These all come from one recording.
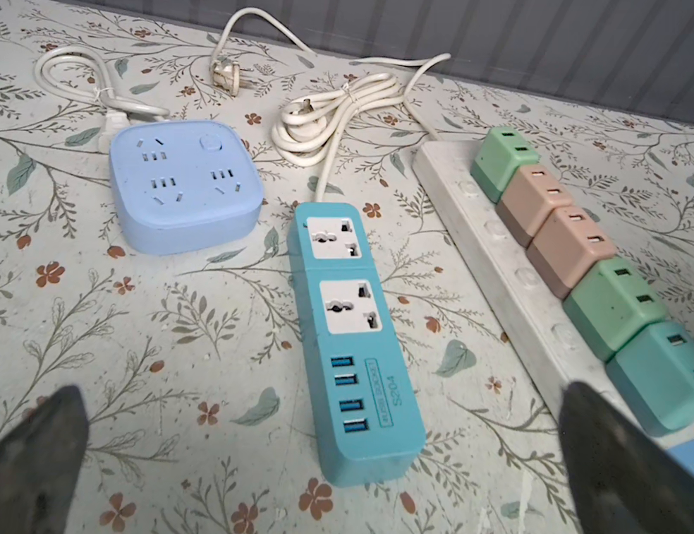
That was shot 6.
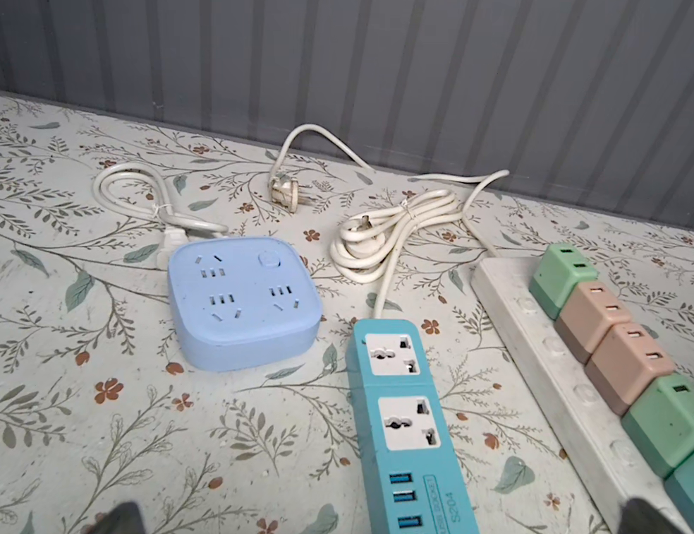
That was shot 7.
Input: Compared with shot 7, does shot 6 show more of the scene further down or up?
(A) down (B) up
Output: (A)
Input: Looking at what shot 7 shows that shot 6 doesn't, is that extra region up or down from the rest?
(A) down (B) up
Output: (B)
